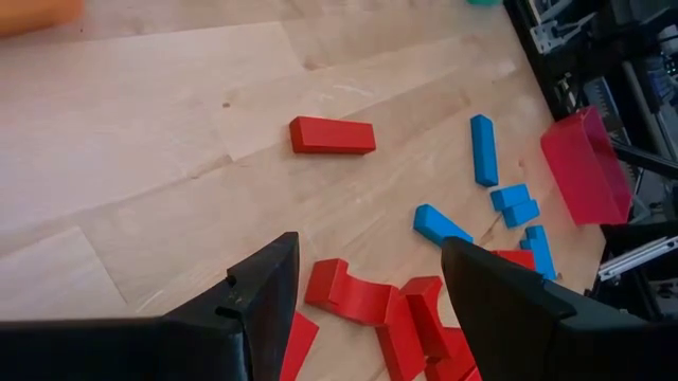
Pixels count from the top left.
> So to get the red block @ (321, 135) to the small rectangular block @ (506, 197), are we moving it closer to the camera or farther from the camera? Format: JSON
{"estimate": "farther"}
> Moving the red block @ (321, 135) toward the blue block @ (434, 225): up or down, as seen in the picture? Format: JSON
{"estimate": "down"}
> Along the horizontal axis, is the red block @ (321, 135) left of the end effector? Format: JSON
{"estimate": true}
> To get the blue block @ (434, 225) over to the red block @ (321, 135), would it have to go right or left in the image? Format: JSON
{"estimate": "left"}
